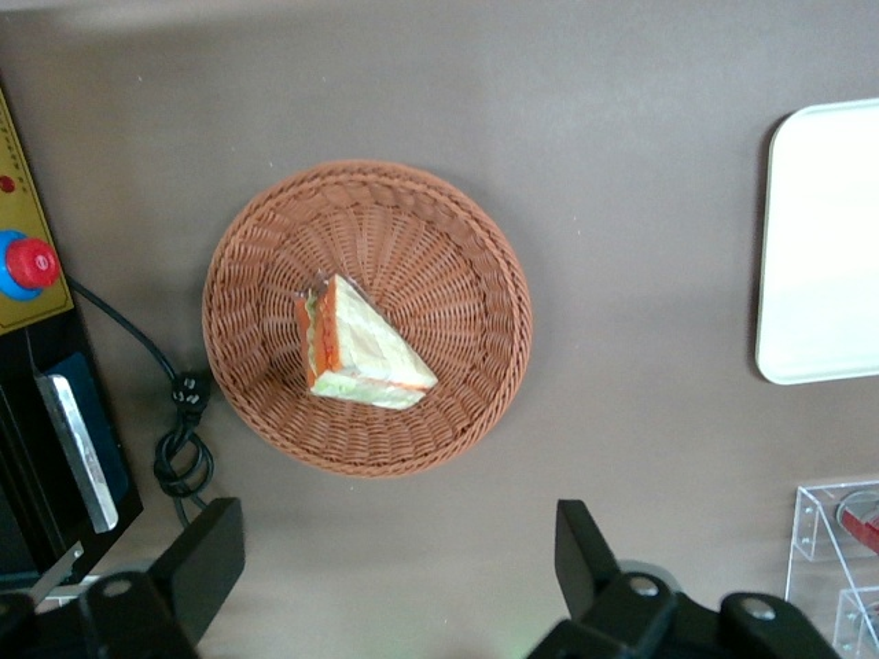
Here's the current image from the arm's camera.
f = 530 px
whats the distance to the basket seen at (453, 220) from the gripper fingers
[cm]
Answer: 34.4
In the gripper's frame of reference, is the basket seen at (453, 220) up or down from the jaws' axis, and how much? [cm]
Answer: 10.2 up
